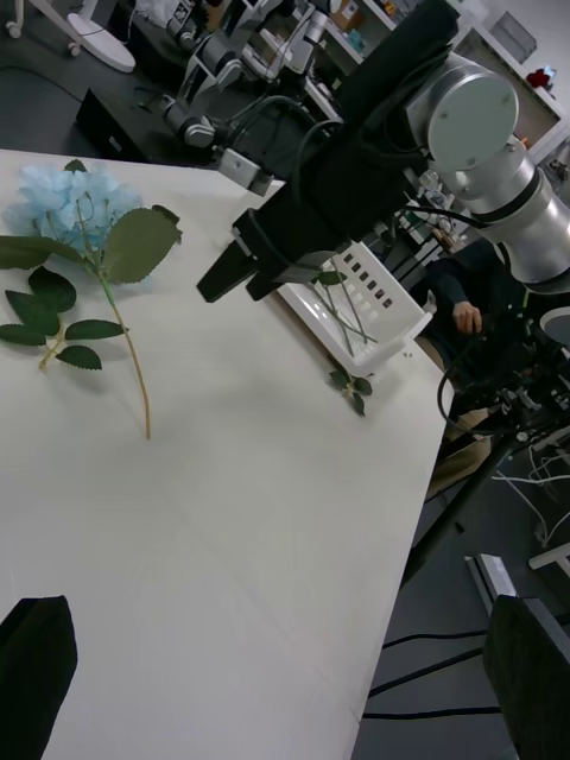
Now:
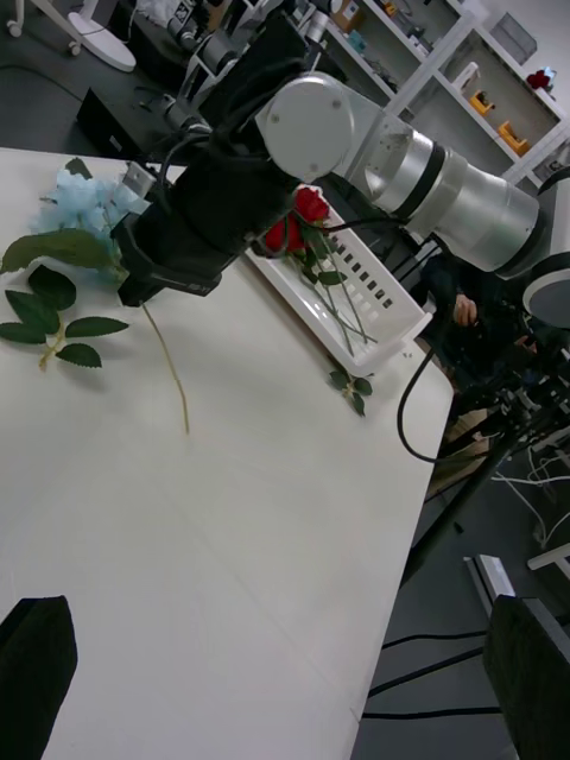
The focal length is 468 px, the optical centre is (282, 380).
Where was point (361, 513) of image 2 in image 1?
[361, 513]
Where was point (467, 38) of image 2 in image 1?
[466, 37]
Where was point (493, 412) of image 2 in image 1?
[494, 412]
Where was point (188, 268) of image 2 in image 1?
moved
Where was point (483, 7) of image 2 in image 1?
[483, 6]
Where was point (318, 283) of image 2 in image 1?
[318, 283]
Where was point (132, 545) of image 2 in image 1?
[132, 546]
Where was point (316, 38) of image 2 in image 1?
[315, 38]
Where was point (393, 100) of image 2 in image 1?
hidden
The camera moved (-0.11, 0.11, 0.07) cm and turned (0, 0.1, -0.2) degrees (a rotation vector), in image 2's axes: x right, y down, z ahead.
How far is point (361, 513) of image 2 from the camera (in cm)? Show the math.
In image 1: (361, 513)
Lens distortion: small
With the camera's turn undone = (361, 513) rotated by (0, -0.1, 0.2) degrees = (360, 513)
Parallax in x = 360 - 361 = -1 px, too small to triangulate
Depth by eye ~ 59.8 cm
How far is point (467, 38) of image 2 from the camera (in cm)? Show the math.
In image 1: (466, 37)
Lens distortion: too large to triangulate
Depth by eye ~ 479.6 cm
